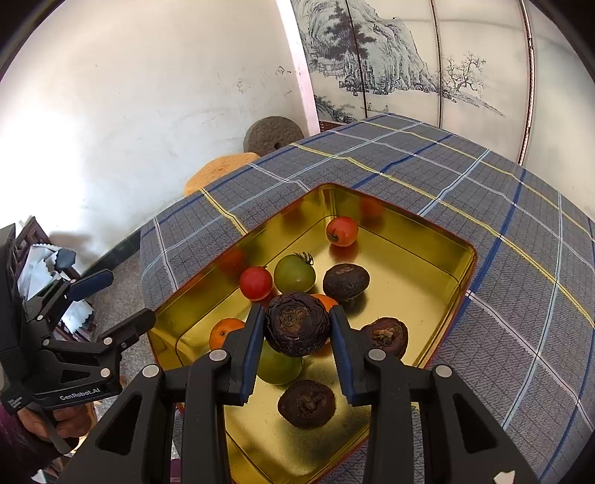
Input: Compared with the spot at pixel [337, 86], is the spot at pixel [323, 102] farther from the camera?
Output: yes
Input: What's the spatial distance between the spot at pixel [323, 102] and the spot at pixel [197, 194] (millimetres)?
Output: 1428 mm
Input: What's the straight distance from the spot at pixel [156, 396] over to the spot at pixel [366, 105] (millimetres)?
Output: 1473 mm
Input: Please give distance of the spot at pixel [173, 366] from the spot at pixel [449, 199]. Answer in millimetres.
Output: 367 mm
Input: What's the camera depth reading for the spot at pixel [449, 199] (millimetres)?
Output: 257 mm
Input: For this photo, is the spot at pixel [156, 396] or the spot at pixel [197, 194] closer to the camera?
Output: the spot at pixel [156, 396]
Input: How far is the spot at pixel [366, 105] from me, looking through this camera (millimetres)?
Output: 1110 mm
